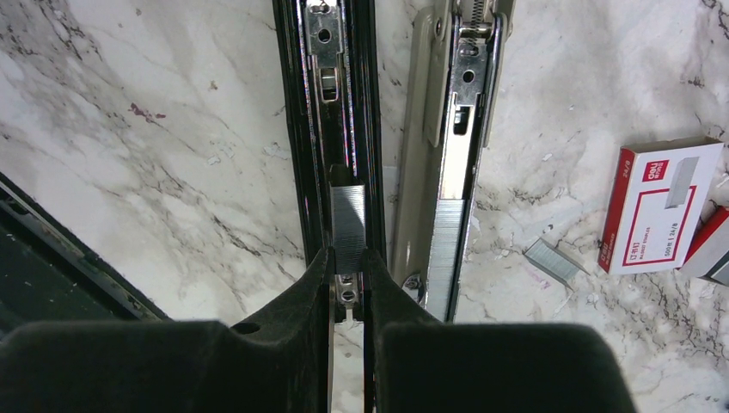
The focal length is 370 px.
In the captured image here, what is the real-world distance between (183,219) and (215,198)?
0.070 ft

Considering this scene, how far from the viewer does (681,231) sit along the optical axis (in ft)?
0.60

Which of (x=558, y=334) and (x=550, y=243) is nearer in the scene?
(x=558, y=334)

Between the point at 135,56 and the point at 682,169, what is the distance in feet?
0.79

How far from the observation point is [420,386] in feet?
0.10

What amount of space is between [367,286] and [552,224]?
13.0 cm

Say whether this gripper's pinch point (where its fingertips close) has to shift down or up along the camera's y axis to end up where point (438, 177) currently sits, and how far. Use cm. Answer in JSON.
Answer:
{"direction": "up", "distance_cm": 3.1}

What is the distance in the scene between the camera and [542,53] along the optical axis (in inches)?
6.05

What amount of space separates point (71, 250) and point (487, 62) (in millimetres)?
223

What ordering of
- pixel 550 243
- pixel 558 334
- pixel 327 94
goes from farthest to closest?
pixel 550 243 > pixel 327 94 > pixel 558 334

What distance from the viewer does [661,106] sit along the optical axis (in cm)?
16.5

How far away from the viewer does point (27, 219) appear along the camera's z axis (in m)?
0.19

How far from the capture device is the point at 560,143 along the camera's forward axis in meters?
0.17

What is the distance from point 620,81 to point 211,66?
17.3cm

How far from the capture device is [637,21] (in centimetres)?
14.9

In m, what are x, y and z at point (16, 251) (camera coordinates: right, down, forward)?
(-0.181, 0.022, 0.191)

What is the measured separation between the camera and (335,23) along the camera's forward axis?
0.12 m

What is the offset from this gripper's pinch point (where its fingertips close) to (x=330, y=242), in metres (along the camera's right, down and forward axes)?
(-0.009, -0.005, 0.003)

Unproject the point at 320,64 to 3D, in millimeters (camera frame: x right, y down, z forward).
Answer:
(-16, -48, 125)

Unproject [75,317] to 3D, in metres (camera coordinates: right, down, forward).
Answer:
(-0.167, 0.062, 0.212)

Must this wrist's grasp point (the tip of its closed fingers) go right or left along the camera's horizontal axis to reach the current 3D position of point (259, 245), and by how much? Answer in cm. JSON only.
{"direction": "left", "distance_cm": 5.0}

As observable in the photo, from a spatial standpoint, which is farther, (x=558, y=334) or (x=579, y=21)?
(x=579, y=21)

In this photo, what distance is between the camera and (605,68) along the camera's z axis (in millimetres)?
157

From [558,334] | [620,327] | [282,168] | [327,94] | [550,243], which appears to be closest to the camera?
[558,334]

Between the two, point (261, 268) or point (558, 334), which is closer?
point (558, 334)

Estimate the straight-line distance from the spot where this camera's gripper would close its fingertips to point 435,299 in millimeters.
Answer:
52

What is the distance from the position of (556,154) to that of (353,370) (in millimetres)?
174
